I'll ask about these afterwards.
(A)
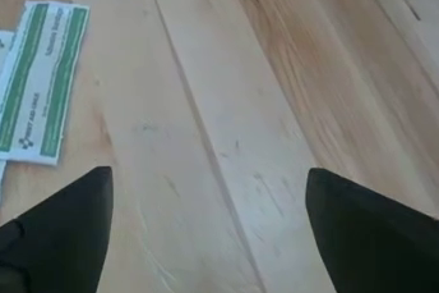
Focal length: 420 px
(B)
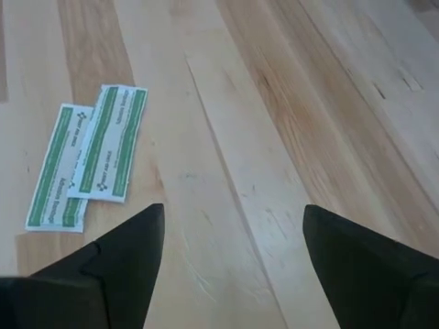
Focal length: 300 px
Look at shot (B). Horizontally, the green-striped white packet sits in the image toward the left.
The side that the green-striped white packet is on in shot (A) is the left.
